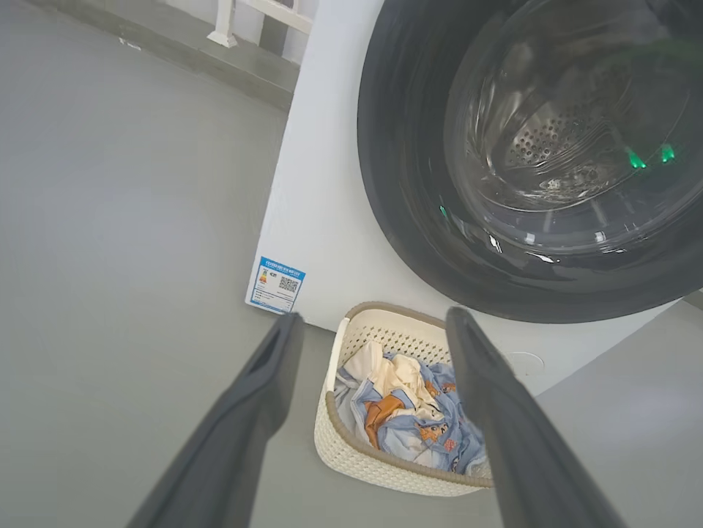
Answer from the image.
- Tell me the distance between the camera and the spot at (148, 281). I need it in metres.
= 0.571
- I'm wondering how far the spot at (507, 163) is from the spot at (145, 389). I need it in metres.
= 0.527
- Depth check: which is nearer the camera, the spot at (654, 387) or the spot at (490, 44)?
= spot at (490, 44)
